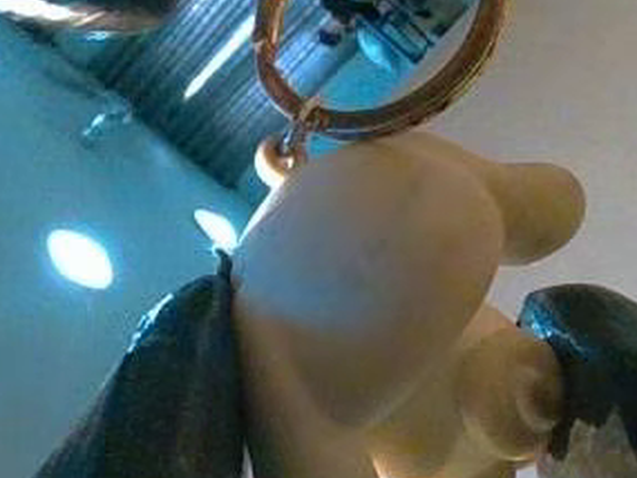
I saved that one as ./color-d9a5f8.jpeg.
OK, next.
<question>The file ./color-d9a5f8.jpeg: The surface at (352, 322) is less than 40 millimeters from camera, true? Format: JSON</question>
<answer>{"answer": false}</answer>
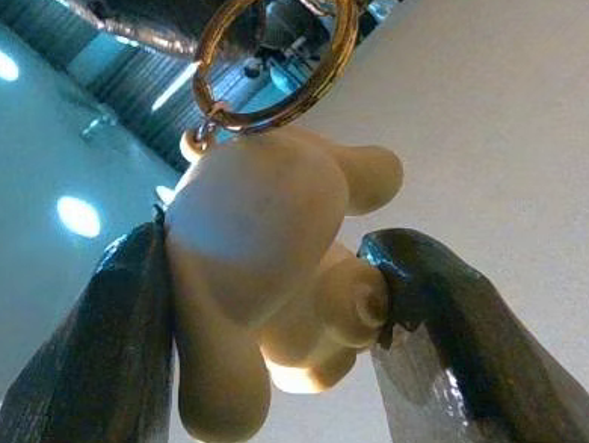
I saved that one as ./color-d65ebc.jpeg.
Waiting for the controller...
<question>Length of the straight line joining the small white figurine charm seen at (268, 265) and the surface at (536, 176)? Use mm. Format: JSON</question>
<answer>{"answer_mm": 438}</answer>
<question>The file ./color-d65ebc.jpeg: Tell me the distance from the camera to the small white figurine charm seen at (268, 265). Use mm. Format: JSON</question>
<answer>{"answer_mm": 84}</answer>
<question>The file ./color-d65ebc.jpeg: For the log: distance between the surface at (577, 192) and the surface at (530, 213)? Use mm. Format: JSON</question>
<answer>{"answer_mm": 34}</answer>
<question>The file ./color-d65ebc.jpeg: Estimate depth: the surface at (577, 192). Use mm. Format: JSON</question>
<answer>{"answer_mm": 450}</answer>
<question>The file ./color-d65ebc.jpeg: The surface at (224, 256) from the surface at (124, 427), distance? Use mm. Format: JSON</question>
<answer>{"answer_mm": 29}</answer>
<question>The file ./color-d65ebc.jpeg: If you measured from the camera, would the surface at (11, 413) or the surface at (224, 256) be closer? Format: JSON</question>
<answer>{"answer": "surface at (11, 413)"}</answer>
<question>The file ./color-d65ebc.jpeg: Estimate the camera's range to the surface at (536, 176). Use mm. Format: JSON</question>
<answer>{"answer_mm": 480}</answer>
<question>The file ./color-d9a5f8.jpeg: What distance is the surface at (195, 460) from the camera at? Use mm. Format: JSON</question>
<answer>{"answer_mm": 71}</answer>
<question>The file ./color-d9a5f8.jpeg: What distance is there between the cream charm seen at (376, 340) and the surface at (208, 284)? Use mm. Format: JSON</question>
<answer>{"answer_mm": 19}</answer>
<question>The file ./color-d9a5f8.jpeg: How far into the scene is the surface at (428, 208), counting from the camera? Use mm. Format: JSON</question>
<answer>{"answer_mm": 90}</answer>
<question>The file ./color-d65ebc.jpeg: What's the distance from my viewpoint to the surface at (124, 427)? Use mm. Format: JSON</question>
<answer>{"answer_mm": 63}</answer>
